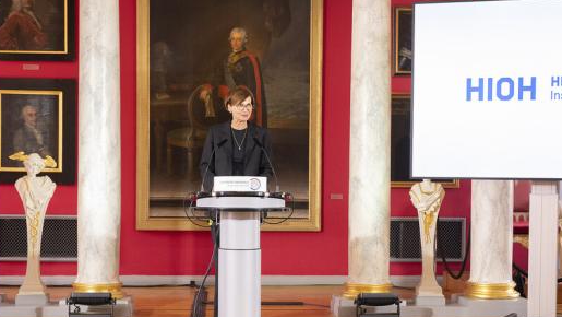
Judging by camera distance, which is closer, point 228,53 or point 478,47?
point 478,47

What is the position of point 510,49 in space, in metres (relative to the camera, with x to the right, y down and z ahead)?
(1.54, -0.73, 6.09)

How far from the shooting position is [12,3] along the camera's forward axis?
32.5 ft

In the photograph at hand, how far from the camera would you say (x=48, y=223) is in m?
9.95

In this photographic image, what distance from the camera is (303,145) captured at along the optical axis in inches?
397

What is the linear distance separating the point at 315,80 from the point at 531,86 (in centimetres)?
425

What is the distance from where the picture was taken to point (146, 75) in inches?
393

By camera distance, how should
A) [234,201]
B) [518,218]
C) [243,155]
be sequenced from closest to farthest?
[234,201], [243,155], [518,218]

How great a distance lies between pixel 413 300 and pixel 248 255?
2926 mm

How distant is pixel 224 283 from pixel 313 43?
5.00 m

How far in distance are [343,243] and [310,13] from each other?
2589mm

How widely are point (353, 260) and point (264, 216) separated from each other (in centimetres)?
198

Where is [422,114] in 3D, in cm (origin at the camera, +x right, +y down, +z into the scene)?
(99, -31, 629)

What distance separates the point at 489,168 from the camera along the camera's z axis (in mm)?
6145

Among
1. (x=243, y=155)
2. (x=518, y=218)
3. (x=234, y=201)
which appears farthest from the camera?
(x=518, y=218)

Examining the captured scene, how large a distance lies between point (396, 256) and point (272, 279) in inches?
56.4

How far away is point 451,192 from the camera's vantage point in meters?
10.2

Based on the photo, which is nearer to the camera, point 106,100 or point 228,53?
point 106,100

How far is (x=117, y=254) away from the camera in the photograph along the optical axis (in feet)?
25.2

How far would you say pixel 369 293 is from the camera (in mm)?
7295

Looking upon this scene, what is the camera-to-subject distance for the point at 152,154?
394 inches

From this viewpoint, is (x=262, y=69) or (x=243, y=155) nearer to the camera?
(x=243, y=155)

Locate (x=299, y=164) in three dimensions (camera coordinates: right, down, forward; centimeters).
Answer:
(21, 7, 1008)
